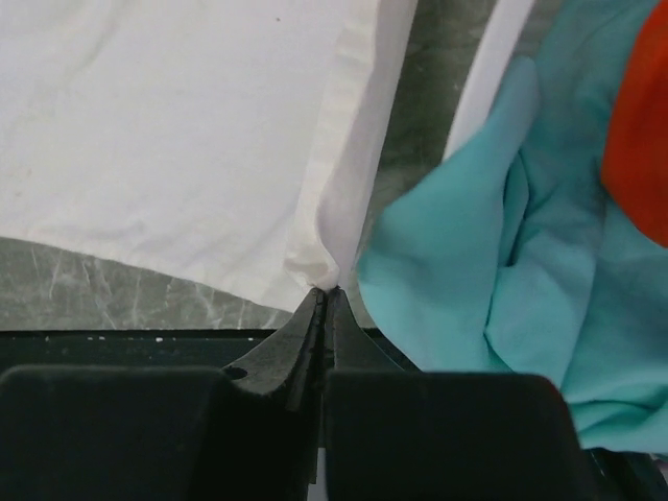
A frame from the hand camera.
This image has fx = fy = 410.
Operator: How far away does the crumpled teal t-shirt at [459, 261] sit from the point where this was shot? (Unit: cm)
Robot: 18.2 cm
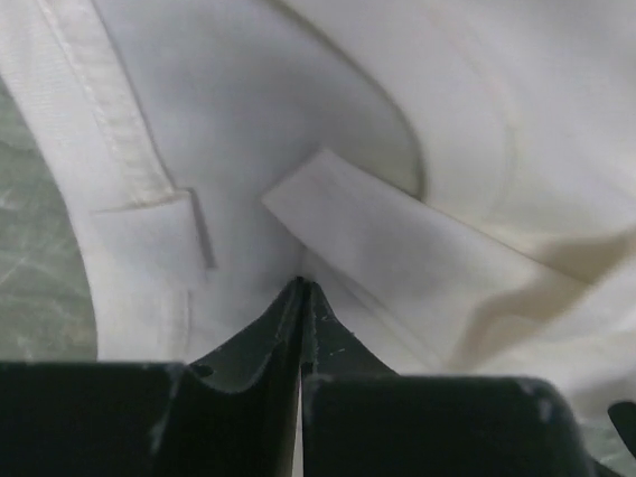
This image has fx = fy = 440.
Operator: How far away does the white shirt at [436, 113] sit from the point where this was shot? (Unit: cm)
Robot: 12.2 cm
